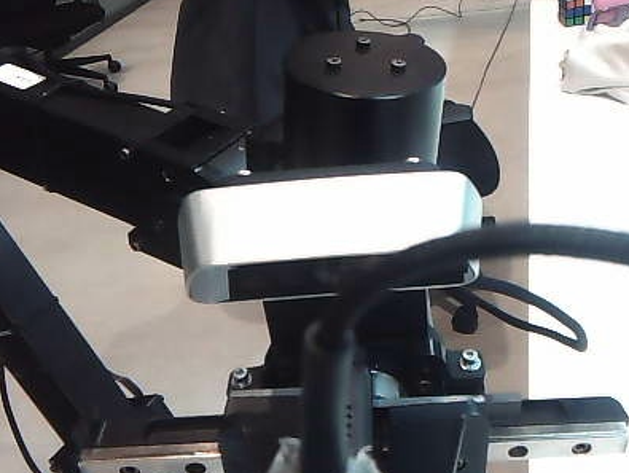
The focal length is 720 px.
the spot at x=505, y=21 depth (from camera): 3.925 m
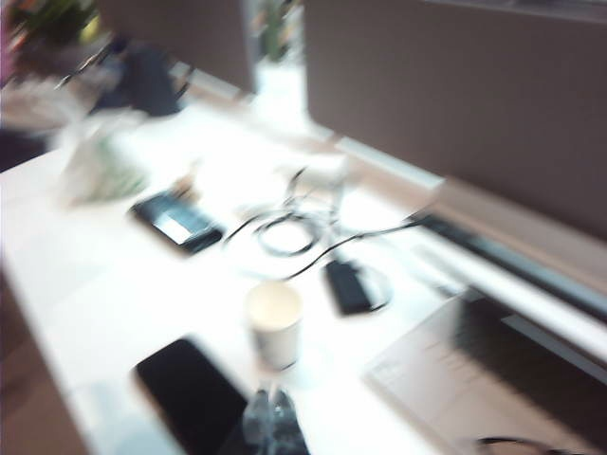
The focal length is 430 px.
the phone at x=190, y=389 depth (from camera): 0.480 m
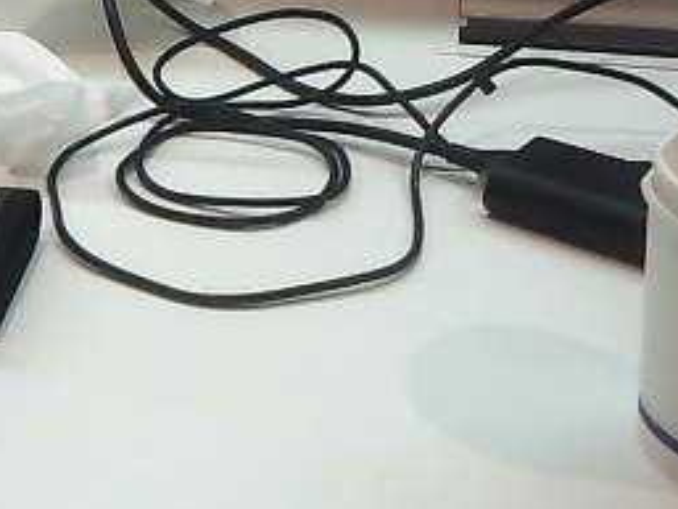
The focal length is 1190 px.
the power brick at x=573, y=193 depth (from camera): 0.499 m
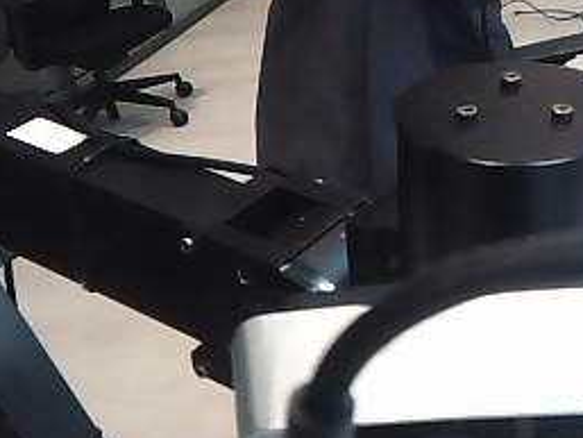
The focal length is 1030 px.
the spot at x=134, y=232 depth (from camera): 0.356 m
